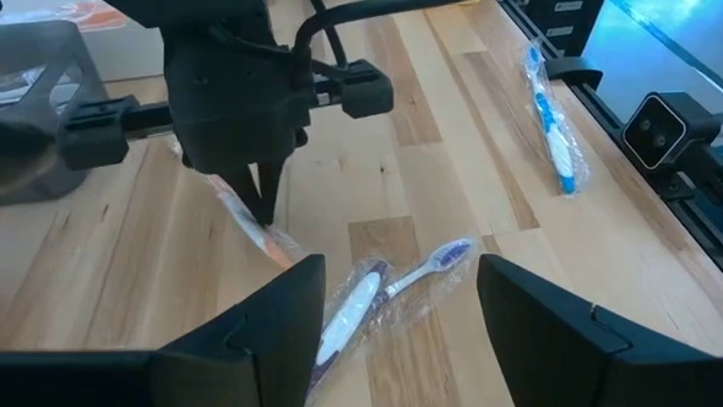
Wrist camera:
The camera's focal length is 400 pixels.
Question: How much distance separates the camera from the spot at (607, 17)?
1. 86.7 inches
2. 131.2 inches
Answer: 1

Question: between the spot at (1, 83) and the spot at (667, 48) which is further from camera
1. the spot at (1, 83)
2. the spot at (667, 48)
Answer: 2

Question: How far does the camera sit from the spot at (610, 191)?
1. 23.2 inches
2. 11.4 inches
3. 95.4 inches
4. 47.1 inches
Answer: 2

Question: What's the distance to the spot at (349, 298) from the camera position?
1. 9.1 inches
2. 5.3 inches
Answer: 1

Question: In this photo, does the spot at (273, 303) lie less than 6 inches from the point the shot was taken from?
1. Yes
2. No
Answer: 1

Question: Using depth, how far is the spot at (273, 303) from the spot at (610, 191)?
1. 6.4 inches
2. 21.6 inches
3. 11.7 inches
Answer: 3

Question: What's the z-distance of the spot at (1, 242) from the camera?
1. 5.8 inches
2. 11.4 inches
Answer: 2

